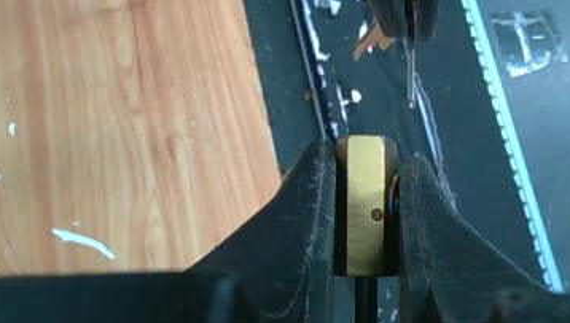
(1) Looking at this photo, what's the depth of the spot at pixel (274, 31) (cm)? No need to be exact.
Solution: 44 centimetres
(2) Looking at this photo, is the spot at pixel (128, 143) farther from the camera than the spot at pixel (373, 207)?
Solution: Yes
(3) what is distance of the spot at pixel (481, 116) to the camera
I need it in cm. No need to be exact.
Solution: 45 centimetres
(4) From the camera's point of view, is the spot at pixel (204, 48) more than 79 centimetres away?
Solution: No
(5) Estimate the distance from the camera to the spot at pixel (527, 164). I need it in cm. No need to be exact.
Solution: 45 centimetres
